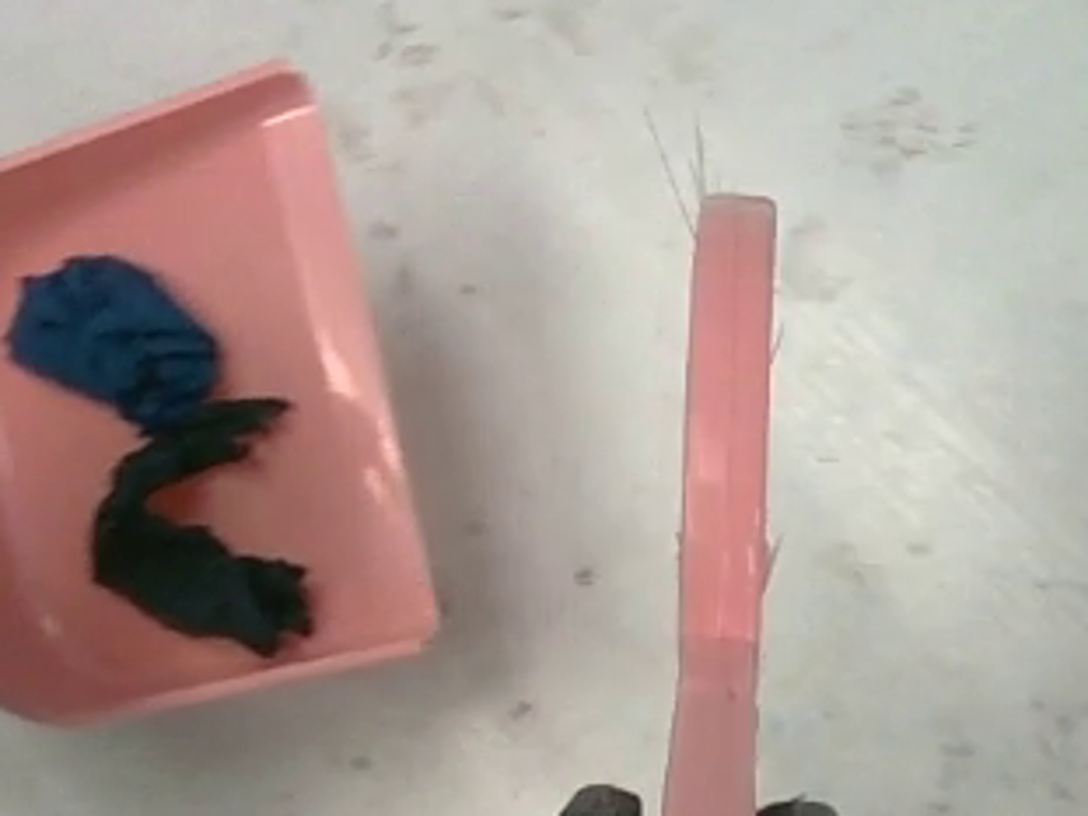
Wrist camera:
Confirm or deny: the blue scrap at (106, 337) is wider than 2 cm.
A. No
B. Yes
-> B. Yes
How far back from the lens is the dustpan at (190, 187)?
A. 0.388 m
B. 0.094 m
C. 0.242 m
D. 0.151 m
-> A. 0.388 m
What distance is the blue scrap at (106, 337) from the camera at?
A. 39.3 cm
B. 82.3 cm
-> A. 39.3 cm
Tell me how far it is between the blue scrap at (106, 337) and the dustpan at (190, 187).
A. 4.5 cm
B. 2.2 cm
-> A. 4.5 cm
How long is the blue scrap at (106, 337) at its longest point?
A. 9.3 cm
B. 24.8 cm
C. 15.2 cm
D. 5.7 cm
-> D. 5.7 cm
